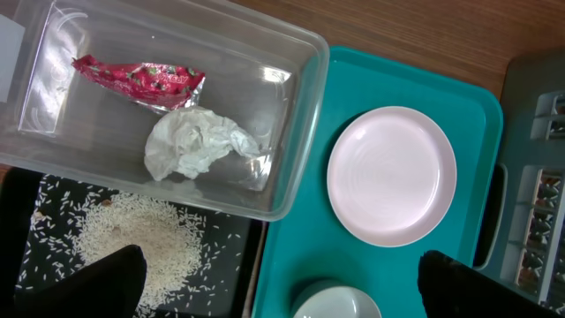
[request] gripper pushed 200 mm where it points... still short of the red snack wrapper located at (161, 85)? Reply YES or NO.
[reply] YES.
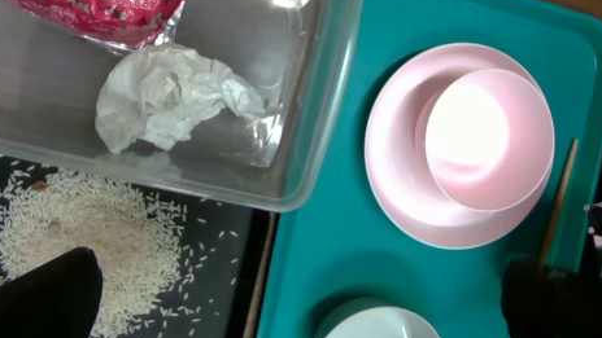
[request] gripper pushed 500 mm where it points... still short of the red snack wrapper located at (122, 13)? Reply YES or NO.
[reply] NO.
